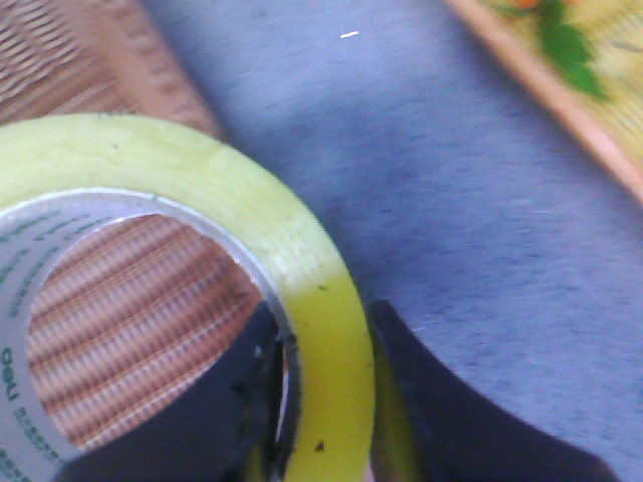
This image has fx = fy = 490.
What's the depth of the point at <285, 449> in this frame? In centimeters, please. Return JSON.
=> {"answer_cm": 9.3}
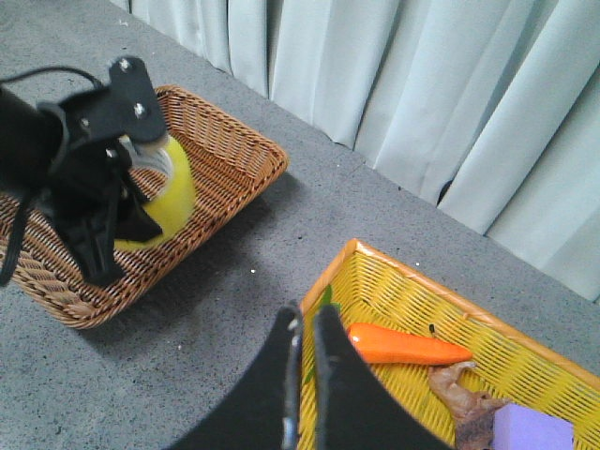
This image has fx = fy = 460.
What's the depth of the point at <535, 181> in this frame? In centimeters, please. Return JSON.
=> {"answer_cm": 59.0}
